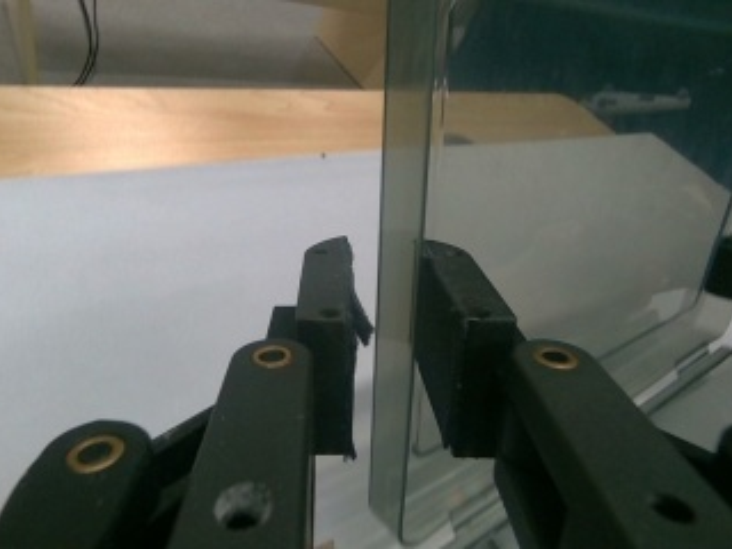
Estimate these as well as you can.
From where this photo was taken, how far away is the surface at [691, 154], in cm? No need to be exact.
19cm
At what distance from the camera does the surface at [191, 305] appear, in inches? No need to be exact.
7in
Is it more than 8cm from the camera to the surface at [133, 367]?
Yes
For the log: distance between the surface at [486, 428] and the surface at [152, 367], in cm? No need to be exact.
12cm
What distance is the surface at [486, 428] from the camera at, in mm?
81mm
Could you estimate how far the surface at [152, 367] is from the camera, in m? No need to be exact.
0.16m
